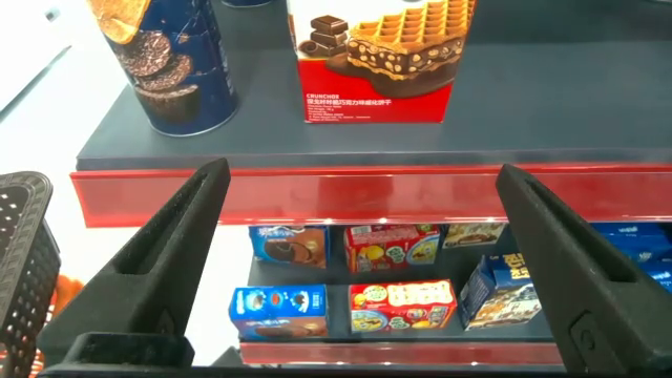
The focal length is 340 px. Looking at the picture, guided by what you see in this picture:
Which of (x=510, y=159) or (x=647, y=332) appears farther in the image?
(x=510, y=159)

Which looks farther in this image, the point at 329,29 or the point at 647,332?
the point at 329,29

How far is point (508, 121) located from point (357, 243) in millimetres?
370

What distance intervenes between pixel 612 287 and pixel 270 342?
52.0 cm

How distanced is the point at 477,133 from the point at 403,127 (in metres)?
0.047

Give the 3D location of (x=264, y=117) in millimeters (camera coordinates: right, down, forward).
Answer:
(-49, -53, 238)

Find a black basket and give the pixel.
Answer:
(21, 261)

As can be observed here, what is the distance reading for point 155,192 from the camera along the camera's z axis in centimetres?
21.4

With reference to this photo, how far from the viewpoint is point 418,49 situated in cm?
19.3

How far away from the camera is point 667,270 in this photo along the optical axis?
47.0cm

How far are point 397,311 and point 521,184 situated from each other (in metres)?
0.425

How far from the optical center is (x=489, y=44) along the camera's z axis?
290 mm

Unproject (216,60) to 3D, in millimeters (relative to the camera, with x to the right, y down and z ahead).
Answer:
(-73, -82, 211)

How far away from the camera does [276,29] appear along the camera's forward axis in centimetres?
31.4

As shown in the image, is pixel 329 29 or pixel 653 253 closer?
pixel 329 29

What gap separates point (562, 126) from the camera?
0.224 metres

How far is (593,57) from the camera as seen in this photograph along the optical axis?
0.275 meters

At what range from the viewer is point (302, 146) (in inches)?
8.61
